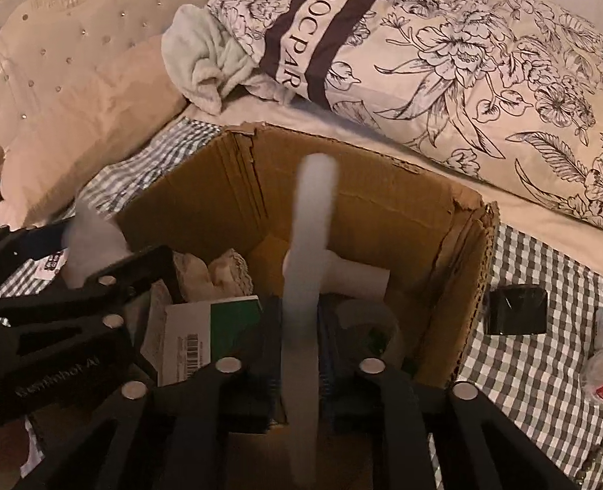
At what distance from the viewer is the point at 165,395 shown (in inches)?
2.48

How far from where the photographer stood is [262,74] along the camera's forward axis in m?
0.53

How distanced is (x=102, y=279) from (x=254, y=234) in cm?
23.1

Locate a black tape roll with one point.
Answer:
[516, 304]

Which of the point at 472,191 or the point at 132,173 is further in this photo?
the point at 132,173

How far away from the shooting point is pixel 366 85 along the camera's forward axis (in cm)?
36.6

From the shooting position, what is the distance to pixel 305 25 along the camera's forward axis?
0.37m

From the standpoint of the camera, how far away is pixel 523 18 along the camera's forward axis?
12.11 inches

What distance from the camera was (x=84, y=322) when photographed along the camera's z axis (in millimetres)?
85

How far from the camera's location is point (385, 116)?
1.256ft

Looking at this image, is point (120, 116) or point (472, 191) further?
point (120, 116)

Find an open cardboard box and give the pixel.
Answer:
(349, 201)

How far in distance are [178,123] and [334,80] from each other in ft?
1.08

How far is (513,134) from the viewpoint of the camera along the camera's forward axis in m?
0.30

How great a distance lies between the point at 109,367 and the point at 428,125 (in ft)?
1.33

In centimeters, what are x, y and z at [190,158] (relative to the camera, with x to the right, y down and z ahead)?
(-8.9, -6.8, 22.9)

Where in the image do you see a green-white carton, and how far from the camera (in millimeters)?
(210, 331), 204 millimeters

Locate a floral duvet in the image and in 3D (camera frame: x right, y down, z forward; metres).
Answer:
(499, 67), at (0.269, -0.234, 0.299)

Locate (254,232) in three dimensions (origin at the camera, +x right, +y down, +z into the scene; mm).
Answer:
(-51, -13, 336)

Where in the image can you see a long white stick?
(307,291)

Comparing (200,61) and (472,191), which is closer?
(472,191)

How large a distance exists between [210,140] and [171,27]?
57.8cm
